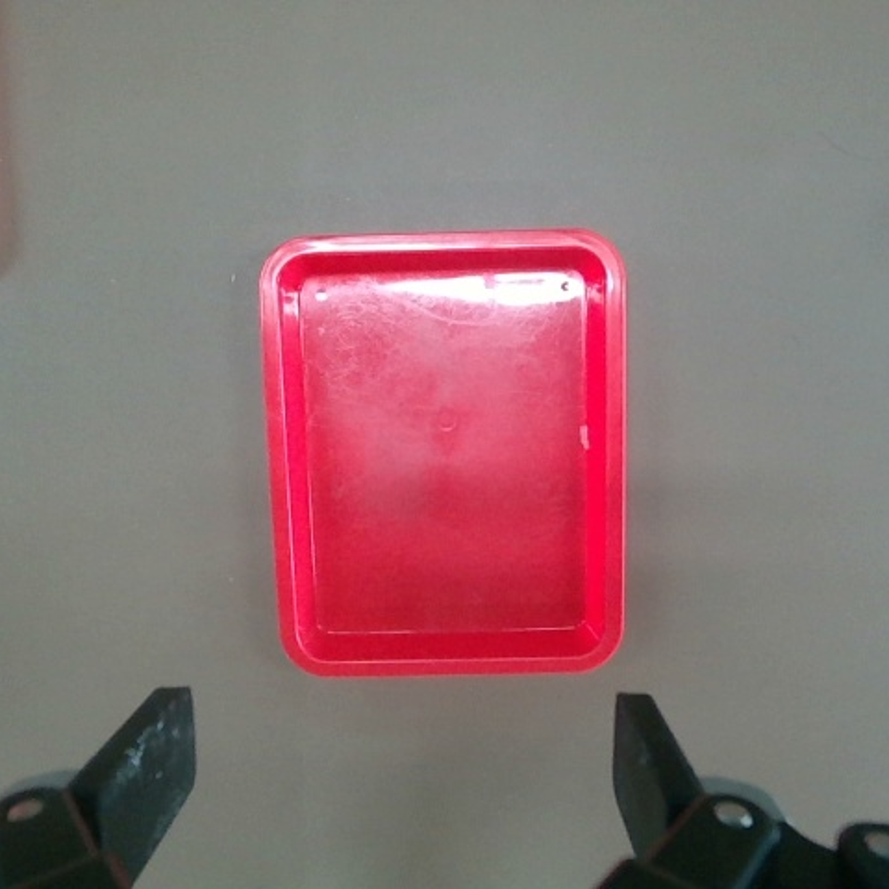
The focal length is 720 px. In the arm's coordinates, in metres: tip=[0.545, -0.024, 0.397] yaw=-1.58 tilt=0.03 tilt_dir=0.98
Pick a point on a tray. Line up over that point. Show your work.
Tray: at (447, 369)
Spot straight below the gripper: (451, 470)
Error right in the image ~ -0.002 m
Error up in the image ~ 0.079 m
Image right, in the arm's axes = (cos(yaw), sin(yaw)) = (cos(-1.58), sin(-1.58)) = (-0.009, -1.000)
Image up, in the arm's axes = (-sin(yaw), cos(yaw)) = (1.000, -0.009)
Move = error right * image right + error up * image up = -0.002 * (-0.009, -1.000) + 0.079 * (1.000, -0.009) = (0.079, 0.001) m
Goal = tip + move = (0.545, -0.024) + (0.079, 0.001) = (0.624, -0.023) m
Distance to move = sqrt(0.079**2 + 0.001**2) = 0.079 m
Lined up to begin with (within 0.02 m)? 0.079 >= 0.02, so no
